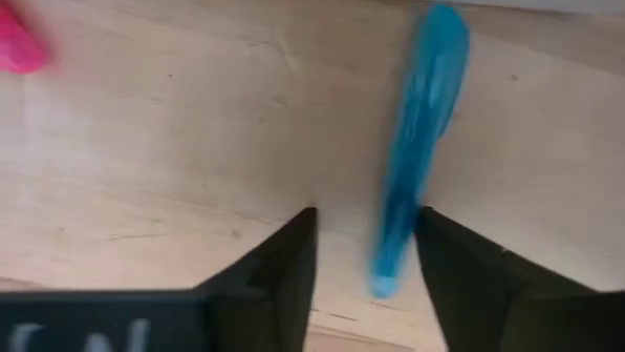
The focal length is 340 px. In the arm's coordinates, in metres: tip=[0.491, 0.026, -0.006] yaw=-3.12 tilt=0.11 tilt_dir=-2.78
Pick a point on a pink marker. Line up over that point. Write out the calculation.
Pink marker: pixel (22, 53)
Where the gripper would land: (369, 224)
Offset right in the image ≈ -0.093 m
Offset up in the image ≈ 0.053 m
Image right, in the arm's axes = (cos(yaw), sin(yaw)) = (cos(-3.12), sin(-3.12)) = (-1.000, -0.022)
Image up, in the arm's axes = (-sin(yaw), cos(yaw)) = (0.022, -1.000)
Move = offset right × image right + offset up × image up = -0.093 × (-1.000, -0.022) + 0.053 × (0.022, -1.000) = (0.094, -0.051) m
Target = tip + move = (0.491, 0.026) + (0.094, -0.051) = (0.585, -0.025) m
Distance to move = √(0.094² + (-0.051)²) = 0.107 m
Lined up before moving (within 0.02 m)? 0.107 ≥ 0.02, so no
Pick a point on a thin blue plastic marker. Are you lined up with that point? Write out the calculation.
Thin blue plastic marker: pixel (442, 40)
Where the gripper would land: (369, 224)
Offset right in the image ≈ 0.017 m
Offset up in the image ≈ 0.056 m
Image right, in the arm's axes = (cos(yaw), sin(yaw)) = (cos(-3.12), sin(-3.12)) = (-1.000, -0.022)
Image up, in the arm's axes = (-sin(yaw), cos(yaw)) = (0.022, -1.000)
Move = offset right × image right + offset up × image up = 0.017 × (-1.000, -0.022) + 0.056 × (0.022, -1.000) = (-0.016, -0.056) m
Target = tip + move = (0.491, 0.026) + (-0.016, -0.056) = (0.475, -0.030) m
Distance to move = √((-0.016)² + (-0.056)²) = 0.058 m
Lined up (within 0.02 m)? 0.058 ≥ 0.02, so no
